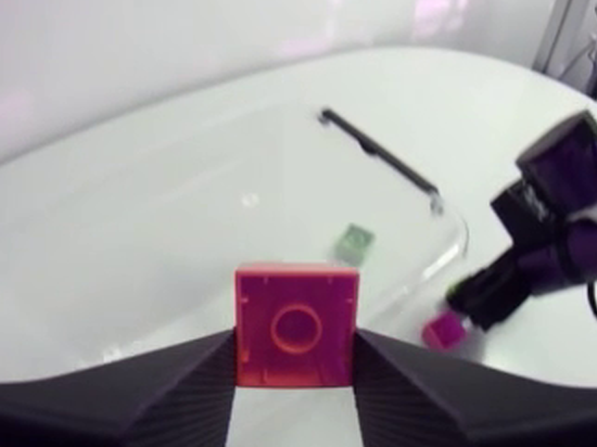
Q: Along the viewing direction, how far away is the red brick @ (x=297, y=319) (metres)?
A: It's 0.103 m away.
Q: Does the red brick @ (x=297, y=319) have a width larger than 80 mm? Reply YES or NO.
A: NO
